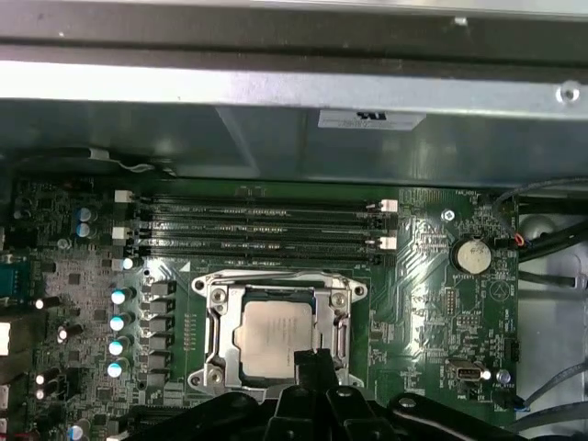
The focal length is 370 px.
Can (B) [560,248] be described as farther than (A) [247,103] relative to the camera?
Yes

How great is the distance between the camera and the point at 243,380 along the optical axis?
20.8 cm

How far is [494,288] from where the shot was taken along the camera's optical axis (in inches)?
8.53

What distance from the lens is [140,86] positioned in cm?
6.8

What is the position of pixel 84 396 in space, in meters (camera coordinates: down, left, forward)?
(0.101, 0.122, 0.211)

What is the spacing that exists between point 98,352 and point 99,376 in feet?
0.046

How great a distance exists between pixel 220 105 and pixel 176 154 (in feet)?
0.350

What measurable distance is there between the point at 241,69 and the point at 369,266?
0.167 meters

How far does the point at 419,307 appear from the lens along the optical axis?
0.707ft

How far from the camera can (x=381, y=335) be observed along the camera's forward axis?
215 mm

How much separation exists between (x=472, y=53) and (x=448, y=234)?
16.6 centimetres

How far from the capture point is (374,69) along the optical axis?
2.66 inches

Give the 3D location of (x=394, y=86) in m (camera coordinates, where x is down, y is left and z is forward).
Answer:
(-0.026, -0.019, 0.068)

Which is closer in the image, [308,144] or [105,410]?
[308,144]

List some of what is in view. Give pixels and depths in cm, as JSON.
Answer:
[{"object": "motherboard", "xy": [431, 304], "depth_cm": 21.6}, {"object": "cpu", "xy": [272, 337], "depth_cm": 20.6}]

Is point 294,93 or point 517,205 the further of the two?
point 517,205

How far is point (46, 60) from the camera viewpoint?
68mm

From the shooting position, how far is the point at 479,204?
0.716 feet
